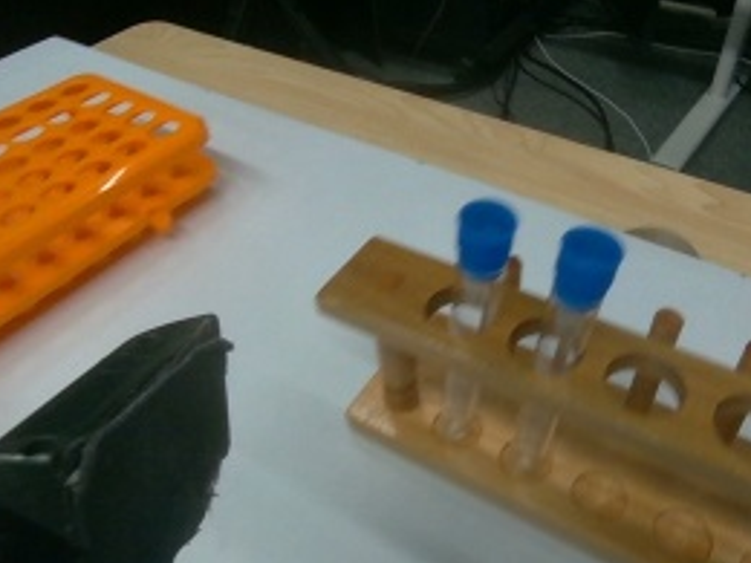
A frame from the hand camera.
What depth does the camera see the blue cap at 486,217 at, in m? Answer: ~0.168 m
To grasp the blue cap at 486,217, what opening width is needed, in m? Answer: ~0.014 m
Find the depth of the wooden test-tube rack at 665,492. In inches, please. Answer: ~9.0 in
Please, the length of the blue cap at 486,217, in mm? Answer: ~21 mm
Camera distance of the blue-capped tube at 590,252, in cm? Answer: ~15.7 cm
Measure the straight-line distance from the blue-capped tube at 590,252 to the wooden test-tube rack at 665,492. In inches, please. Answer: ~4.6 in
